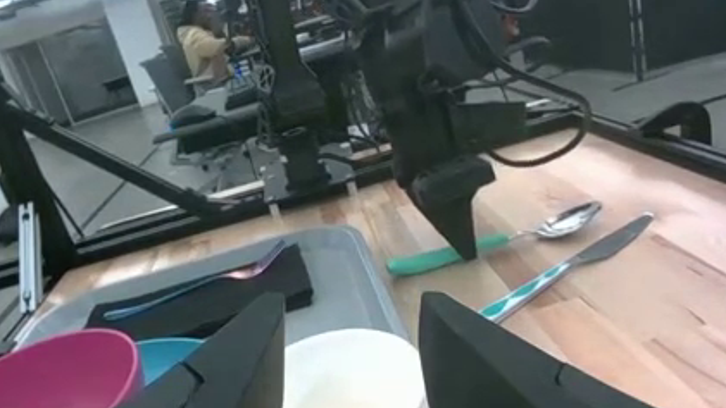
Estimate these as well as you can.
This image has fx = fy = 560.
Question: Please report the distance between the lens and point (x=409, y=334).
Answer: 42.9 centimeters

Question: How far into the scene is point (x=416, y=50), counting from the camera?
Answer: 40.7 centimeters

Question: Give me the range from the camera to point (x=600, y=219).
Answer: 53.5 centimeters

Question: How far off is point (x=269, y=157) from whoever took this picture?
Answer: 84.2 centimeters

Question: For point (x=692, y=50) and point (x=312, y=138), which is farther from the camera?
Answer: point (x=692, y=50)

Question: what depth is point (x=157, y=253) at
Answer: 72.4 centimeters

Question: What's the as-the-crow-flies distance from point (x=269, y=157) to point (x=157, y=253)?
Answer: 22.5 centimeters

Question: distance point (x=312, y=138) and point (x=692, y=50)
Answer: 403.9 centimeters

